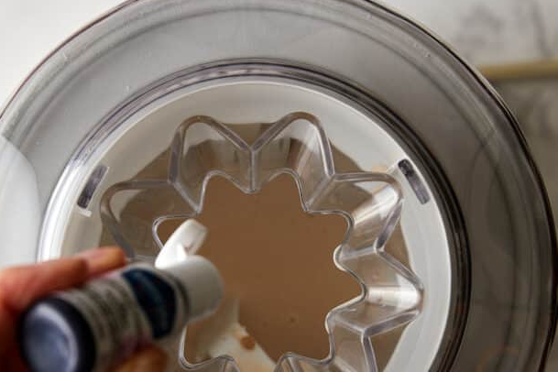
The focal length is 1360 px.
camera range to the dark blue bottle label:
40.4 cm
